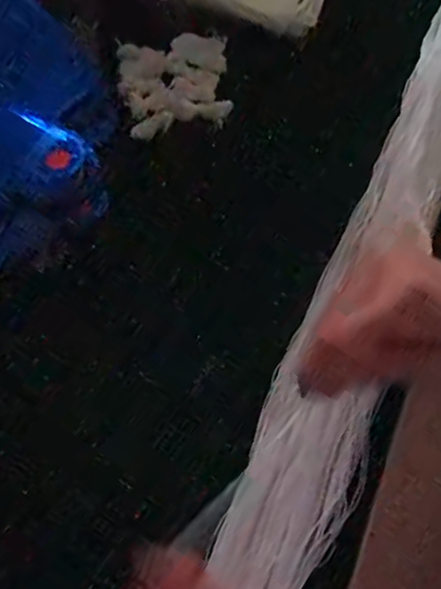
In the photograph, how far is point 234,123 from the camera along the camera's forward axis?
0.433 m

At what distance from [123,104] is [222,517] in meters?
0.288

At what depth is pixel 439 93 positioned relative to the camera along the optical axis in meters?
0.389

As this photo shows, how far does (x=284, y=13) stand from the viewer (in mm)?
419

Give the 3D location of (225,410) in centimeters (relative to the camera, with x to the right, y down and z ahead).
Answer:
(0.6, 8.6, 42.7)

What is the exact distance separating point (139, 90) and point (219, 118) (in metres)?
0.061

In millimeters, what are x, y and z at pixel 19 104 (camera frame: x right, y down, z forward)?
(-134, -127, 420)

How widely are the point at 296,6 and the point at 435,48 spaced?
0.331ft

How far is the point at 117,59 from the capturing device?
44.3cm

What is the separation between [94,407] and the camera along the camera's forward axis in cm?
40.6

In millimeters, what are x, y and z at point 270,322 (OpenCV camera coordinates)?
(40, 22, 447)

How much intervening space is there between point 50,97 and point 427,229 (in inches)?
10.68

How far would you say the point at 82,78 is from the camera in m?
0.435

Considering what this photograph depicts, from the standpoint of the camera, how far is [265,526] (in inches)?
13.13

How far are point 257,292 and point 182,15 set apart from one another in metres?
0.207

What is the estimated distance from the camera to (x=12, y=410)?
15.14 inches

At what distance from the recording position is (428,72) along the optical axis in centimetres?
39.7
